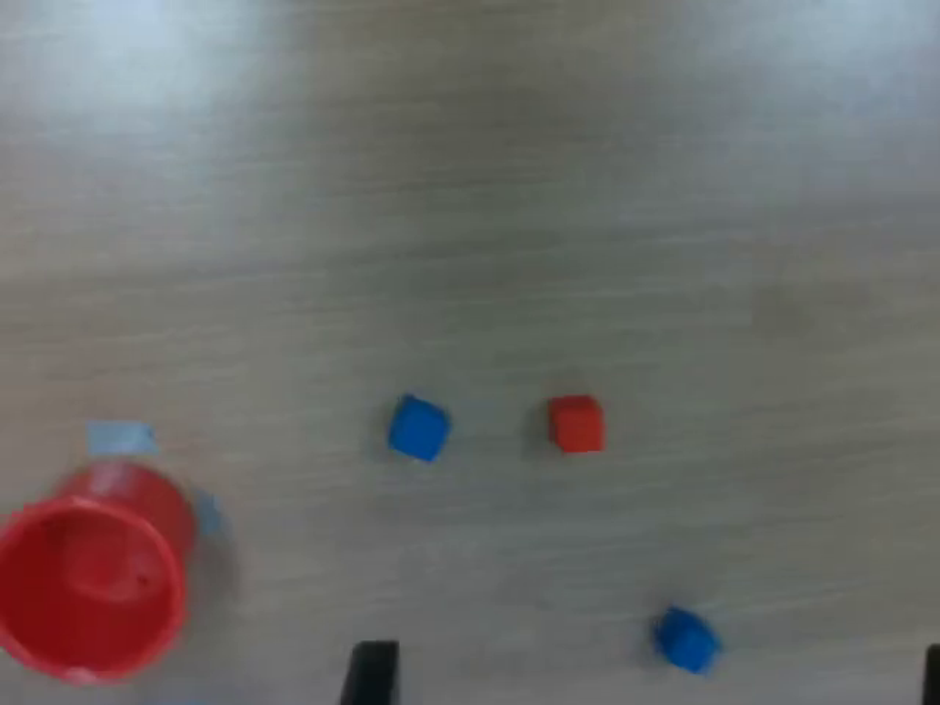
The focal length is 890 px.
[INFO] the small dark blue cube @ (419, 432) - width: 1.2 inches
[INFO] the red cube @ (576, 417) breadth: 1.1 inches
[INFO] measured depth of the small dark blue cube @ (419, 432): 19.0 inches
